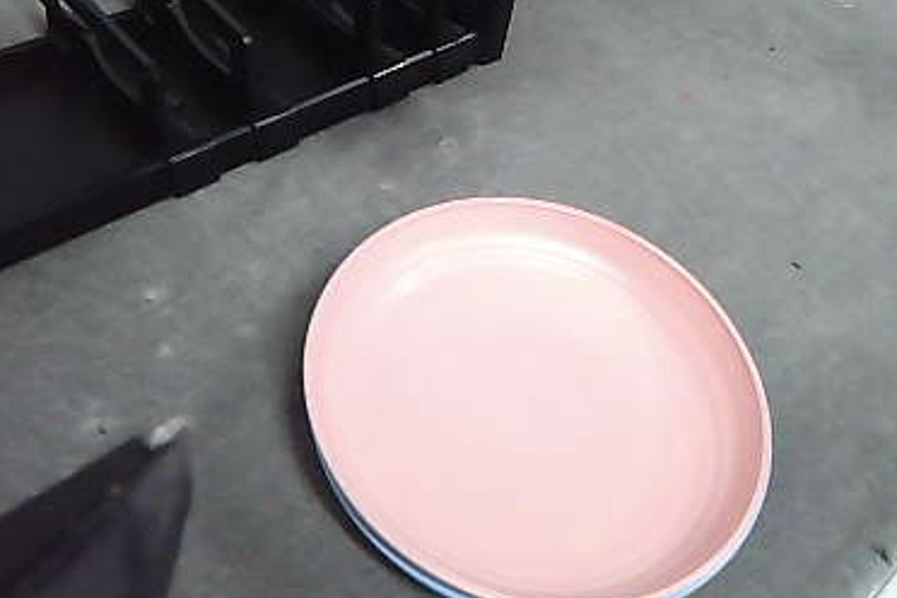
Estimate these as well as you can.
Would you mind estimating how wide the pink plate is? No need to be exact.

199 millimetres

From the camera, how far is the pink plate? No need to be exact.

485 millimetres

